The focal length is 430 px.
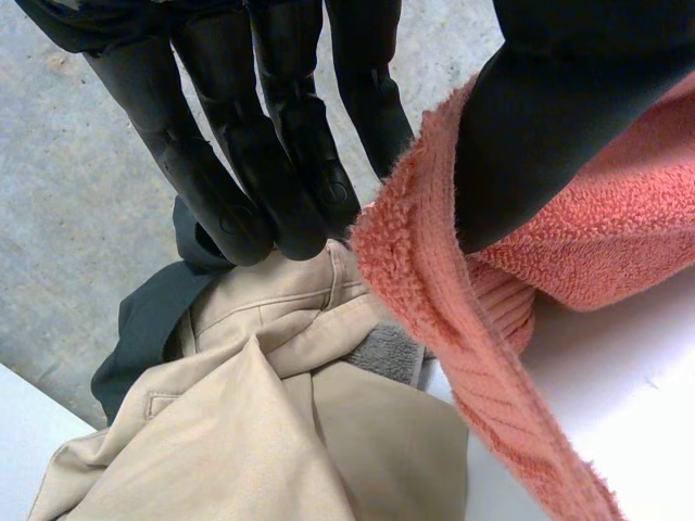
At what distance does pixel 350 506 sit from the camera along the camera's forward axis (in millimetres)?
182

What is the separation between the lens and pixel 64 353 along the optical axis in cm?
57.0

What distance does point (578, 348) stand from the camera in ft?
0.752

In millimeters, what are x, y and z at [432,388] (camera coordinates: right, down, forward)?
(54, 80, 273)

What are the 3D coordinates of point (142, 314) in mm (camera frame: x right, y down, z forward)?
(-143, 35, 294)

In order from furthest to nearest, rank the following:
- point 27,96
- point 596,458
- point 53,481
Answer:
point 27,96 → point 53,481 → point 596,458

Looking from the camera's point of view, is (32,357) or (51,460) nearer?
(51,460)

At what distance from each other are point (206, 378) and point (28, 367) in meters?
0.460

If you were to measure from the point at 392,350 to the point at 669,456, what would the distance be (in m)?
0.148

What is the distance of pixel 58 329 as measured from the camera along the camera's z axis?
0.563 metres

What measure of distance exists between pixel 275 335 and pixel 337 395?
0.168 ft

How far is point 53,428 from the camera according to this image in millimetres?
541

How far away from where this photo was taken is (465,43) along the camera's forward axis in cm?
71.3

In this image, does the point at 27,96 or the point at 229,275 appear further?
the point at 27,96

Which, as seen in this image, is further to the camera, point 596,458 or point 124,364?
point 124,364

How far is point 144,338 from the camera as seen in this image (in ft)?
0.936

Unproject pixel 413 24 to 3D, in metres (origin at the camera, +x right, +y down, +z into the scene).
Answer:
(0.103, -0.382, 0.674)

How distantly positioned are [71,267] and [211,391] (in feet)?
1.393

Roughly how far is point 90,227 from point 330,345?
439 millimetres

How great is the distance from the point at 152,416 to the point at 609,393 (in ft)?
0.822

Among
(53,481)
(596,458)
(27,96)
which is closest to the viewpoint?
(596,458)

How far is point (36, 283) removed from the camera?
1.786 feet

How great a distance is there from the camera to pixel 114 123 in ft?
1.773
